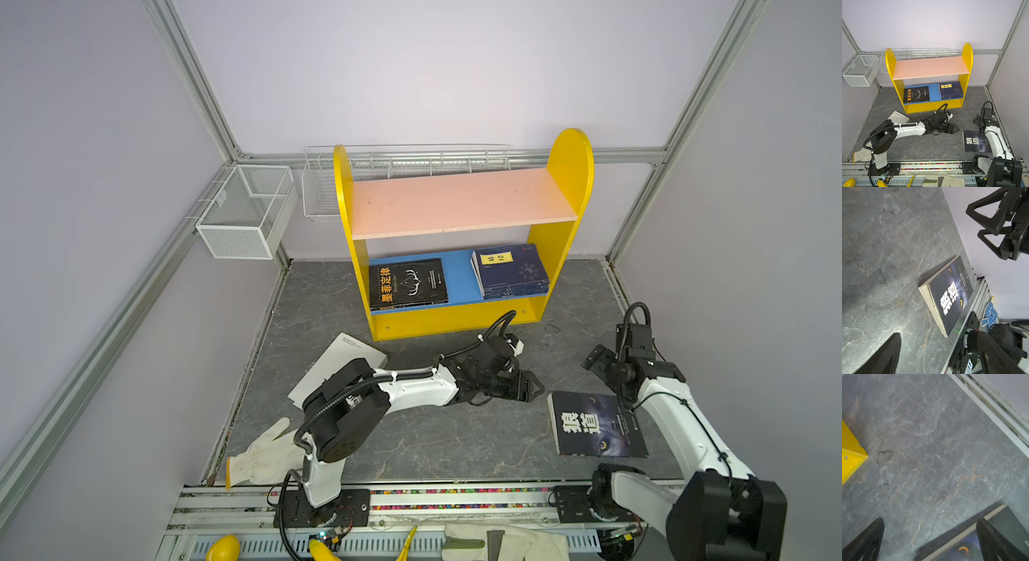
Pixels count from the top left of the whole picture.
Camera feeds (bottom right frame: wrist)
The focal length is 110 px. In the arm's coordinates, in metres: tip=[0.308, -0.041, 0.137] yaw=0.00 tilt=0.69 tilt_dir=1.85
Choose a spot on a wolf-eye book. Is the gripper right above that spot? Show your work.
Wolf-eye book: at (1008, 524)
Spot straight below the gripper: (941, 502)
Offset right in the image ≈ 0.110 m
Offset up in the image ≈ -0.027 m
Image right, in the arm's axes = (cos(yaw), sin(yaw)) = (cos(0.00), sin(0.00)) = (1.000, 0.000)
Image up, in the arm's axes = (-sin(yaw), cos(yaw)) = (0.000, 1.000)
Move = offset right × image right + offset up × image up = 0.110 × (1.000, 0.000) + (-0.027) × (0.000, 1.000) = (0.110, -0.027) m
New position = tip + move = (0.308, -0.041) + (0.110, -0.027) = (0.418, -0.068) m
Length of the move = √(0.110² + (-0.027)²) = 0.113 m
Lined up (within 0.02 m)? 0.113 ≥ 0.02, so no
